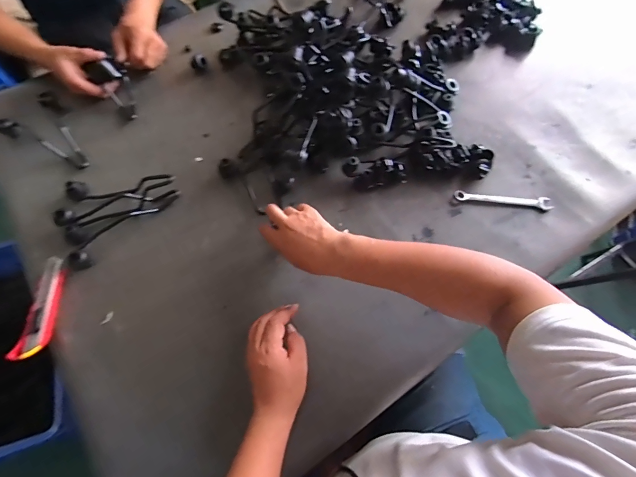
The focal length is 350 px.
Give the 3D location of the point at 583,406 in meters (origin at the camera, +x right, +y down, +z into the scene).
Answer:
(0.216, 0.136, 0.282)

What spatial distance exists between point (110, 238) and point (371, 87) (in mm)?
509

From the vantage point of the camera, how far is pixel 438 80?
698 millimetres

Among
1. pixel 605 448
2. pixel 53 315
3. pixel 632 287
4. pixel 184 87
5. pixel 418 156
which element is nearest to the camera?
pixel 605 448

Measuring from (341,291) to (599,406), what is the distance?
0.353m

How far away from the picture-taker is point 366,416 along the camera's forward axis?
55.6cm

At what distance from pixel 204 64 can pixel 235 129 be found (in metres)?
0.178

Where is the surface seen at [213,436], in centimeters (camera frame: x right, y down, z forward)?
(-14.4, 27.4, 50.0)

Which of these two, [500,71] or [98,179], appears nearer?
[98,179]

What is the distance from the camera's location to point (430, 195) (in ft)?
2.098

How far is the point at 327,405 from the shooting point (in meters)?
0.563

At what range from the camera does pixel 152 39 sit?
0.723 metres

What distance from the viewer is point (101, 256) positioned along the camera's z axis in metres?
0.592

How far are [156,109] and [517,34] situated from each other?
0.794m

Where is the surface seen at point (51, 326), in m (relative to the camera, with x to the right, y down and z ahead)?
(-0.396, 0.131, 0.539)

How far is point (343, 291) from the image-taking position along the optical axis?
571 millimetres

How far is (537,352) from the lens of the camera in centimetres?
33.8

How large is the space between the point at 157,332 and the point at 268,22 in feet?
2.045

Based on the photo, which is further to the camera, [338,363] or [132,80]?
[132,80]

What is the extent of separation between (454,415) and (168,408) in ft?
1.467

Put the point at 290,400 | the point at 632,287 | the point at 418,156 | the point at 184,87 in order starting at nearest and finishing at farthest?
1. the point at 290,400
2. the point at 418,156
3. the point at 184,87
4. the point at 632,287

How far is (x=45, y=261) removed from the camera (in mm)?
591
